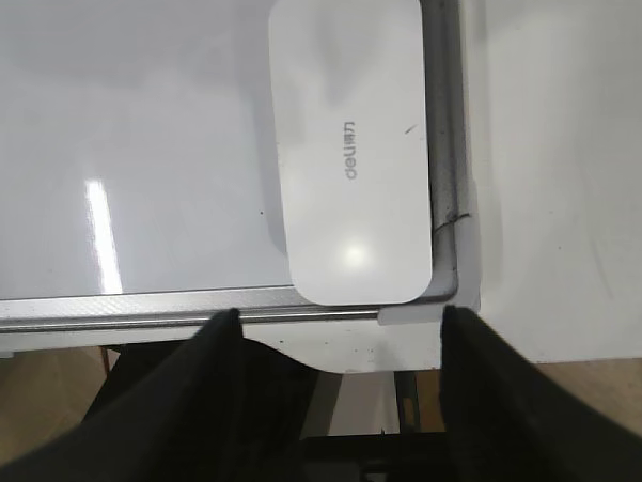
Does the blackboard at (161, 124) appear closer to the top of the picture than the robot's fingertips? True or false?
True.
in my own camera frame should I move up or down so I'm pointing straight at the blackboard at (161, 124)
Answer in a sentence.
Nudge it up.
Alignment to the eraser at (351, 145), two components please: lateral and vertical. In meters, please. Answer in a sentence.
That's 0.007 m to the right and 0.019 m up.
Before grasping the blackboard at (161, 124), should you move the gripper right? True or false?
false
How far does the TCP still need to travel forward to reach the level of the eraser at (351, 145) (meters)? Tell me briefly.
Still 0.104 m.
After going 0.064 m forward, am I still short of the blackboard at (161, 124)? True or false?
true
